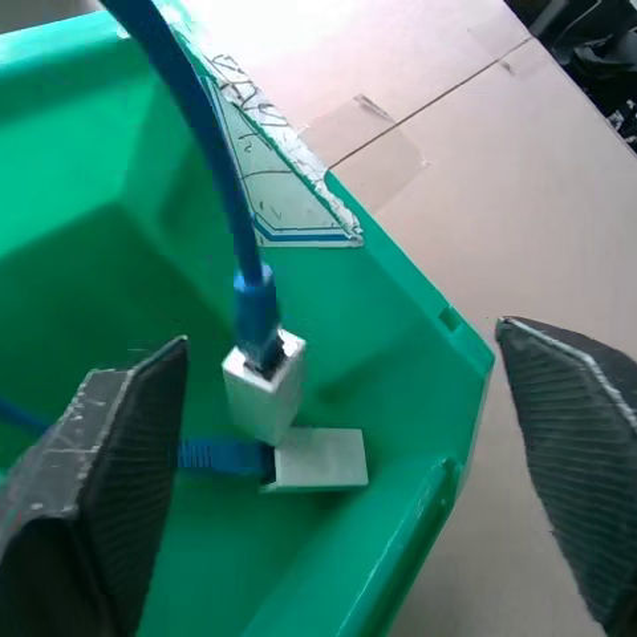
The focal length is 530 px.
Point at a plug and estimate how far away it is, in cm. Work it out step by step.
Pixel: (263, 397)
Edges: (226, 387), (301, 387)
Size in the image = 301 - 226 = 75 px
Physical size ≈ 2.4 cm
Depth = focal length · physical size / size in the image = 530 · 2.4 / 75 = 17.0 cm
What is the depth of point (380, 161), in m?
0.303
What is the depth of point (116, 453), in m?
0.065
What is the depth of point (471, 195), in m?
0.330
